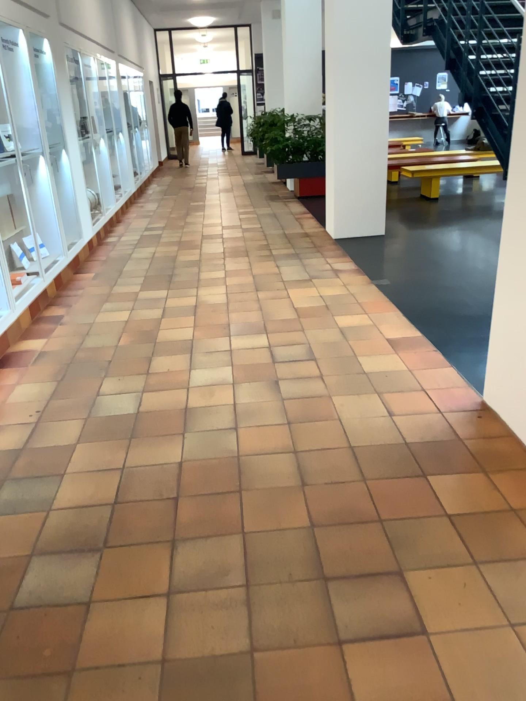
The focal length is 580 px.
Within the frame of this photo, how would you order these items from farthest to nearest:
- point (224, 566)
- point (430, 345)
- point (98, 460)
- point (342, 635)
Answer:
point (430, 345), point (98, 460), point (224, 566), point (342, 635)

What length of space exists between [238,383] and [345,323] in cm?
108

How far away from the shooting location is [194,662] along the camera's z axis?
5.29 ft

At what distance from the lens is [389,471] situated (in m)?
2.41

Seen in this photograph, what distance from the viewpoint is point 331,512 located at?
2.18 metres

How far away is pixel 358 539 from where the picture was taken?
2.04m

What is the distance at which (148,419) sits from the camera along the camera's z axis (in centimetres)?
290

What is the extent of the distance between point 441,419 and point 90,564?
5.53 feet

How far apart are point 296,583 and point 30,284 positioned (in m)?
3.53

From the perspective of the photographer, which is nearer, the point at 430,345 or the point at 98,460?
the point at 98,460

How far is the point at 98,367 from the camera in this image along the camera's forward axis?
3.54 meters

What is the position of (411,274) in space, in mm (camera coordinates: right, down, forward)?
(1245, -576, 4855)

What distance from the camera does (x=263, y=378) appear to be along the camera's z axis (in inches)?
129

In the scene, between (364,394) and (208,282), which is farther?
(208,282)

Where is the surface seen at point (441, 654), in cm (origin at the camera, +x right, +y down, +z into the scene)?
(49, 86, 160)

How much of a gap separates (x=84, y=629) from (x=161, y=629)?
0.77 feet

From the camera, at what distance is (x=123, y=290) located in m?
4.91

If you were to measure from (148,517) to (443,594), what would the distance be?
42.6 inches

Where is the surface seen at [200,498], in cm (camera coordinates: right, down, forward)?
(-24, 62, 230)

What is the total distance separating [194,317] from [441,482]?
7.80 feet

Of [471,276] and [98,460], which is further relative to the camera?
[471,276]

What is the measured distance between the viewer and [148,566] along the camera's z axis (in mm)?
1977

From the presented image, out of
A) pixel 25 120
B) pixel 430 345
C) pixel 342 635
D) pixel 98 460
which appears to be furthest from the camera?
pixel 25 120
